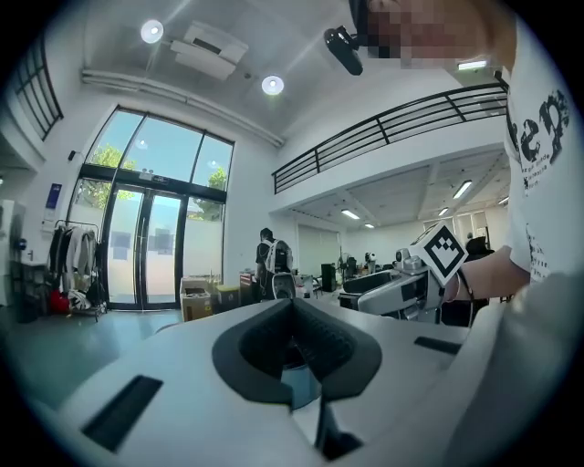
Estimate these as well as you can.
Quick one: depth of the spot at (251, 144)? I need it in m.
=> I'd estimate 4.421 meters.
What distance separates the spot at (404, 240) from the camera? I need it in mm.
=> It's roughly 6368 millimeters from the lens.
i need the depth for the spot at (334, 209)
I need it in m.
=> Approximately 5.077 meters.
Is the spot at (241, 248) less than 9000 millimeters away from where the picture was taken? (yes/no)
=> Yes.
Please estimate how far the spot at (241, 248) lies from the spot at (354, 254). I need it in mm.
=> Somewhere around 6861 millimeters.
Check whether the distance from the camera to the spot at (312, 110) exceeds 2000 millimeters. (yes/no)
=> Yes.
